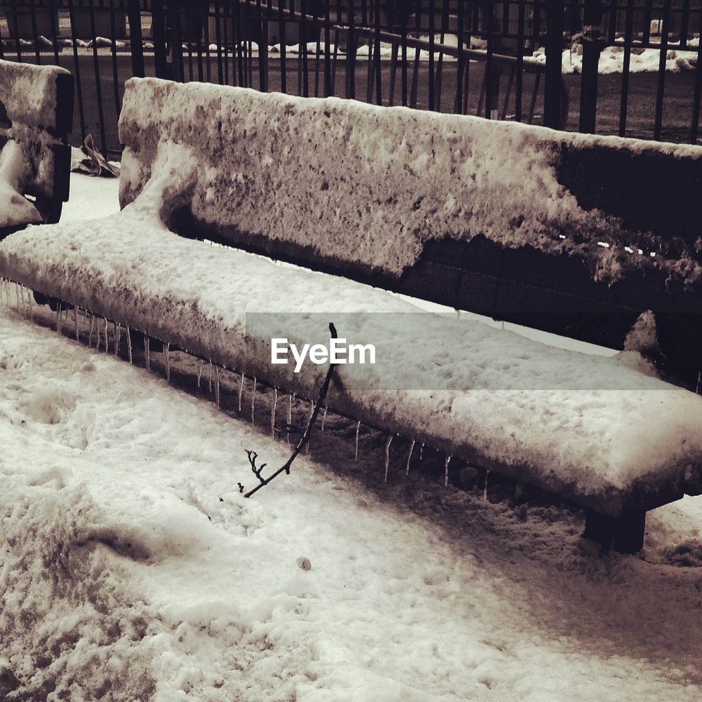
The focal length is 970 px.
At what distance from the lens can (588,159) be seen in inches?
117

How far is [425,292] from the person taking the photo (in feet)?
11.4

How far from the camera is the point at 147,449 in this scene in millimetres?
3230

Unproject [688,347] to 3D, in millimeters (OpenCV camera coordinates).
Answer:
(976, -10, 2809)

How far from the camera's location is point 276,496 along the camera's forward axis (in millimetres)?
2969

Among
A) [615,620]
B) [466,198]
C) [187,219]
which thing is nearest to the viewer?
[615,620]

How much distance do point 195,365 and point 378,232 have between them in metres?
1.20

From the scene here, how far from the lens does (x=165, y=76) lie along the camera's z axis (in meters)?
6.24

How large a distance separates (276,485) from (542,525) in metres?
0.84

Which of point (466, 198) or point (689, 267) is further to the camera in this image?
point (466, 198)

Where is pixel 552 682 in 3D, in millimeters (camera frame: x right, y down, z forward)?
(453, 745, 2178)

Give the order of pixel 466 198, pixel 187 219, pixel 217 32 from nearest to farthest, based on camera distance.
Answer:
pixel 466 198, pixel 187 219, pixel 217 32

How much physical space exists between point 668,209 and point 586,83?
196cm

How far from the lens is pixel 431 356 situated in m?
2.81

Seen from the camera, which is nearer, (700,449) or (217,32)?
(700,449)

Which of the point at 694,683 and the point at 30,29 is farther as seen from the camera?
the point at 30,29

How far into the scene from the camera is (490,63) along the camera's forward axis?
5.97 meters

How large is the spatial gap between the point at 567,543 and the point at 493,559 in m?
0.25

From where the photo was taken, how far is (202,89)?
4172 mm

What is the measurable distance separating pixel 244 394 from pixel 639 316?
1.70m

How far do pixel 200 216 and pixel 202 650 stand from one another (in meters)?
2.46

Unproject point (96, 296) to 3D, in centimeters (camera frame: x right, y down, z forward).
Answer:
(-99, -21, 376)

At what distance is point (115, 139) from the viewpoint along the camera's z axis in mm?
9914
